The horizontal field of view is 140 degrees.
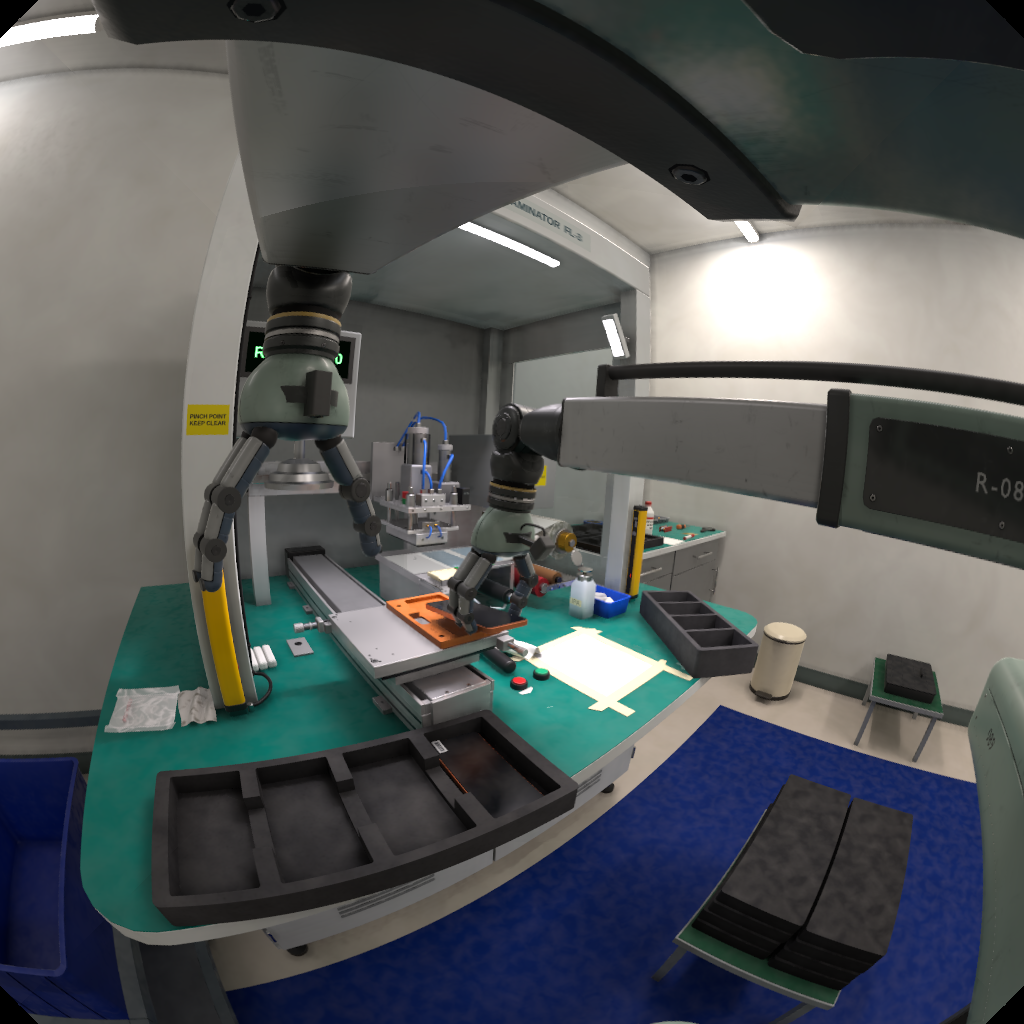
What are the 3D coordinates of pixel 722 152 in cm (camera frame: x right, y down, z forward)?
(2.3, -4.0, 3.0)

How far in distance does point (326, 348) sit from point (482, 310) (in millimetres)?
1154

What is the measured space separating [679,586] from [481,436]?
1.447m

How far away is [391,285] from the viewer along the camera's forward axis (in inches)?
41.23

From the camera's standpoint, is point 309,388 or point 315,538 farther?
point 315,538

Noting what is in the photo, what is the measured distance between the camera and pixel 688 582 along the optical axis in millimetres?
2096

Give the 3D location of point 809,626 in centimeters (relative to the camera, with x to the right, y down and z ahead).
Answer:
(168.9, 65.0, 191.2)

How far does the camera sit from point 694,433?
11.65 inches

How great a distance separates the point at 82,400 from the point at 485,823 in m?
1.509

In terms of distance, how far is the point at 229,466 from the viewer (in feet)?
0.805

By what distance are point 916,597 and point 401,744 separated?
2441mm

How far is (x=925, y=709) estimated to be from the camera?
1.026m

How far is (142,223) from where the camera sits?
2.471 feet

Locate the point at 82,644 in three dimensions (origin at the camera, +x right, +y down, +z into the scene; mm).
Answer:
(-1427, 440, 820)

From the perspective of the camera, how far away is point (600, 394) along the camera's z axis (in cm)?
39.8

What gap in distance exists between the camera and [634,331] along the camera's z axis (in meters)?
1.014

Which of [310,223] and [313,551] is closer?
[310,223]

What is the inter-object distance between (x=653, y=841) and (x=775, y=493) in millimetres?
1342

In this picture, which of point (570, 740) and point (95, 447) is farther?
point (95, 447)

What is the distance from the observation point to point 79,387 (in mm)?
755

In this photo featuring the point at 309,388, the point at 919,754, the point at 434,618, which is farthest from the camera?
the point at 919,754

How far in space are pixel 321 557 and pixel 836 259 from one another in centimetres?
289.4

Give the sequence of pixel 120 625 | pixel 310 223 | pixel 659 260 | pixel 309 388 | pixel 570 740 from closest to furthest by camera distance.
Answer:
1. pixel 310 223
2. pixel 309 388
3. pixel 570 740
4. pixel 120 625
5. pixel 659 260
